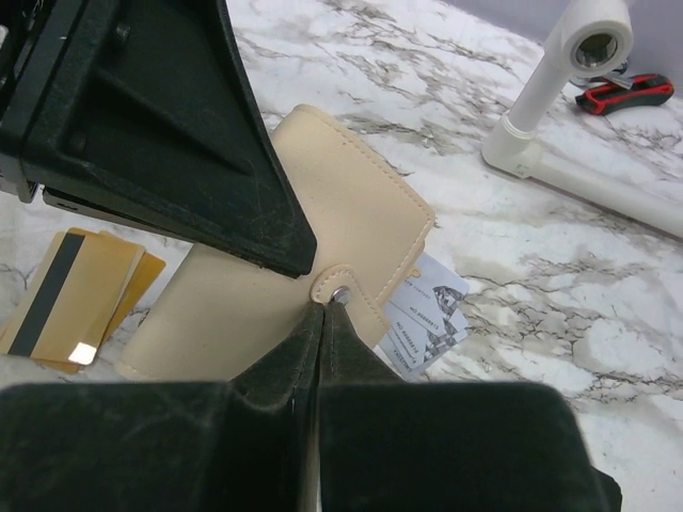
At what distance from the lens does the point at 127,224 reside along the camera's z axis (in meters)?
0.13

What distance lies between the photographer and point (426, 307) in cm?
31.0

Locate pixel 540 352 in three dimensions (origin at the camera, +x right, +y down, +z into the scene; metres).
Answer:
(0.147, 0.071, 0.312)

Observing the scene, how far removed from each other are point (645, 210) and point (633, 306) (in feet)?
0.31

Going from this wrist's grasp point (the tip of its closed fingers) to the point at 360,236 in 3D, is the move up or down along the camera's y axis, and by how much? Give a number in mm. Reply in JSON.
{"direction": "up", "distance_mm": 27}

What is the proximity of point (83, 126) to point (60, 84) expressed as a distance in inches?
0.50

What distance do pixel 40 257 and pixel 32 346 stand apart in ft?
0.20

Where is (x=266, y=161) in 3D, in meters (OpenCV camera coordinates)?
(-0.024, -0.030, 0.128)

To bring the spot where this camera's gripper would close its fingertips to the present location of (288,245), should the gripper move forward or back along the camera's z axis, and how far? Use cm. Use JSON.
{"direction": "back", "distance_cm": 1.8}

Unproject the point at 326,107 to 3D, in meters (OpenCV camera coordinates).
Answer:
(-0.017, -0.142, 0.393)

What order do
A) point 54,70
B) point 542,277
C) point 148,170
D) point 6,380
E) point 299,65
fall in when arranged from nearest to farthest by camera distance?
point 54,70 < point 148,170 < point 6,380 < point 542,277 < point 299,65

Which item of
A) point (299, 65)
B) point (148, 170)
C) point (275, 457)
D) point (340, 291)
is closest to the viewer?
point (275, 457)

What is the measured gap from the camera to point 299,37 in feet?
1.42

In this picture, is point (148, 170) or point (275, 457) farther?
point (148, 170)

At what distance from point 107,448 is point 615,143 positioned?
539 mm

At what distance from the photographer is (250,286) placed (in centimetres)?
13.0

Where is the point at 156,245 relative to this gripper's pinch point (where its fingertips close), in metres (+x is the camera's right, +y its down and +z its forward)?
(-0.127, -0.028, 0.147)

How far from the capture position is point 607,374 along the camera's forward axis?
31.4cm

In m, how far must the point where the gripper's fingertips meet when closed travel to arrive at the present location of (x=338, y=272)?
0.02

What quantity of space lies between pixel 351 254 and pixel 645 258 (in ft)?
1.16

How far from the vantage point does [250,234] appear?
0.12 meters

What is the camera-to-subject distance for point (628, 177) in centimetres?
42.5

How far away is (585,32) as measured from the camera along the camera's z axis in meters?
0.25

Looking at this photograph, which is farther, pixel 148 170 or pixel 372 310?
pixel 372 310

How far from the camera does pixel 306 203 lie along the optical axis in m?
0.14

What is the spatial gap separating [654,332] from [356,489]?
404 millimetres

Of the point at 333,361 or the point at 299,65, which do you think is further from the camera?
the point at 299,65
